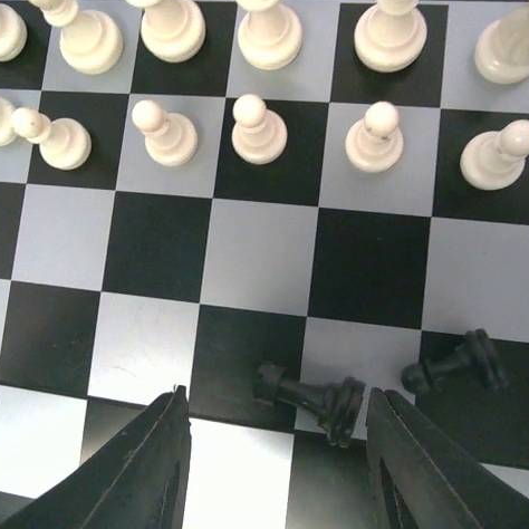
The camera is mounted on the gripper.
Give me the fingertip distance to the black pawn @ x=333, y=403. (Unit: mm) Just the number.
22

Looking at the image, how far left or right of the fingertips is the board @ x=87, y=289 (mm)? Just the number. Count right as positive.
-58

Suppose you drive the end effector forward by 30mm. Would you still come up short of the board @ x=87, y=289? Reply YES or NO.
YES

